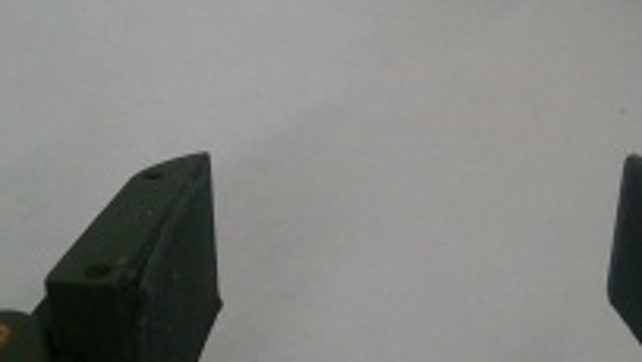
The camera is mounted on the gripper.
the spot at pixel (335, 221) z-depth: 0.178 meters
camera-to-spot at pixel (470, 61) distance: 0.223 meters
camera-to-spot at pixel (168, 350) distance: 0.081 meters
farther from viewpoint the spot at pixel (508, 155) vs the spot at pixel (612, 300): the spot at pixel (508, 155)
the spot at pixel (508, 155) ↔ the spot at pixel (206, 212) distance: 0.133 meters
depth of the spot at pixel (42, 184): 0.156 meters
the spot at pixel (42, 184) / the spot at pixel (335, 221) distance: 0.071 meters
